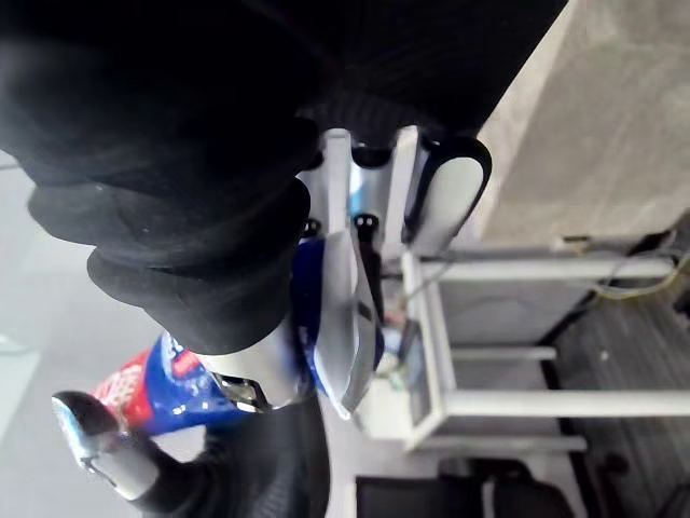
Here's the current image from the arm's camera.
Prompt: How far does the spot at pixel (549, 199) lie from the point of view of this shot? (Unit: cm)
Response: 26.0 cm

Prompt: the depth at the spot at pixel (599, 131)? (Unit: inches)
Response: 8.2 in

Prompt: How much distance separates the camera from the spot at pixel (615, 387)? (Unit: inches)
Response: 42.3 in

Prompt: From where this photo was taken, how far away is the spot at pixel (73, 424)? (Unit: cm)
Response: 14.4 cm

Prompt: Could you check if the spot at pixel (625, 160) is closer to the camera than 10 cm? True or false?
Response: false

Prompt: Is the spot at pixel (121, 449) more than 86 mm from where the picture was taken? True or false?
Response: true

